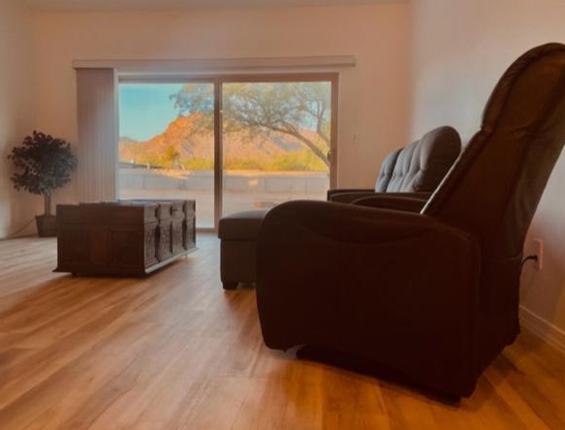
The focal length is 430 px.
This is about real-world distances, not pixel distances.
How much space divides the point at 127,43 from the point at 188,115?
113cm

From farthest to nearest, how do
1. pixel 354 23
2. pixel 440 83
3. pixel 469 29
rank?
pixel 354 23, pixel 440 83, pixel 469 29

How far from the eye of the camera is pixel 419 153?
265 centimetres

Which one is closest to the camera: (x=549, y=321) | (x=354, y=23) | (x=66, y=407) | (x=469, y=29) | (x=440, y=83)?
(x=66, y=407)

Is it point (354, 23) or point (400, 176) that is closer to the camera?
point (400, 176)

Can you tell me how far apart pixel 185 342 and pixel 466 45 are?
100 inches

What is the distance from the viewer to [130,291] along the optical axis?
2649 mm

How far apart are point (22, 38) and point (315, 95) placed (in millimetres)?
3643

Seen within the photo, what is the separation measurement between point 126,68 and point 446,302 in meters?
5.26

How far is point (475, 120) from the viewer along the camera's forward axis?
2.63m

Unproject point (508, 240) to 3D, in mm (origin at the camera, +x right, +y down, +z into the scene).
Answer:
(686, 78, 1325)

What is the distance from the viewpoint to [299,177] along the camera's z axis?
5.59 metres

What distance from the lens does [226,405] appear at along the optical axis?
1.28 meters

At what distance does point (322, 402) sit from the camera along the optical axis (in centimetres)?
130

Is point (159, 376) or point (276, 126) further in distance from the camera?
point (276, 126)

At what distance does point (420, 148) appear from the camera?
2662 millimetres

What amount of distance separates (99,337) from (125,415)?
72 cm

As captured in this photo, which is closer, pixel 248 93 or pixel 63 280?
pixel 63 280

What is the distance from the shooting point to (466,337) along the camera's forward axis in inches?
48.1

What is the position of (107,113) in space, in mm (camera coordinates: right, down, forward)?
(-2210, -1276, 5460)

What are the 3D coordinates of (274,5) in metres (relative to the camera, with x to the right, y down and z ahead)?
(-0.09, -2.49, 5.15)

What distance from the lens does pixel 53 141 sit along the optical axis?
5.19m

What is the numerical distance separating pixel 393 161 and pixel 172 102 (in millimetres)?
3334
